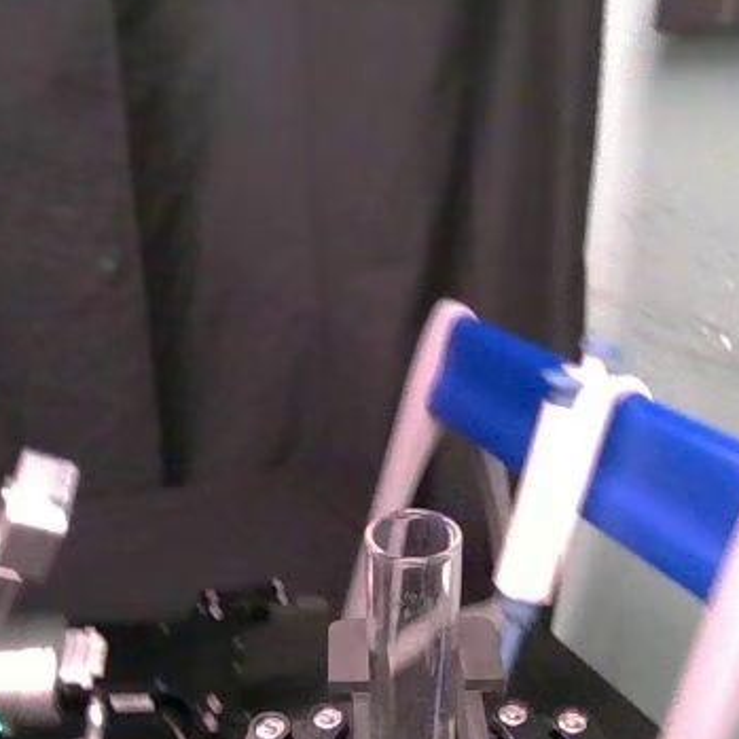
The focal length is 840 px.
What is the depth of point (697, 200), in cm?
82.1
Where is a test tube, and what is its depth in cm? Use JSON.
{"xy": [413, 545], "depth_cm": 14.6}
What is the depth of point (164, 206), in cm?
80.3
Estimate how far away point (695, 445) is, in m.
0.372
